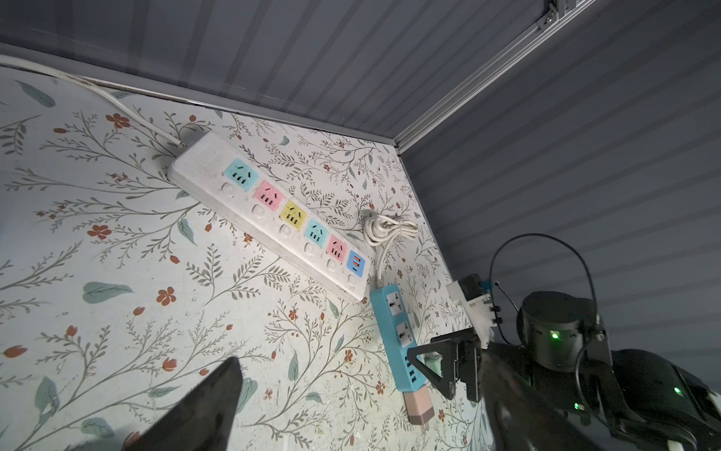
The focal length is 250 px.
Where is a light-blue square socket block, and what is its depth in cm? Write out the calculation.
Position in the image: (386, 301)
Opposite edges: (383, 343), (413, 335)
Apparent size = √((413 - 383)² + (343 - 335)²) = 31 px
True size ≈ 5.5 cm
Distance = focal length · true size / apparent size = 250 · 5.5 / 31 = 44.4 cm
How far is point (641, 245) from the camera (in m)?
0.51
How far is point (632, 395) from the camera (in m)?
0.25
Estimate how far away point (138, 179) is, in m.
0.28
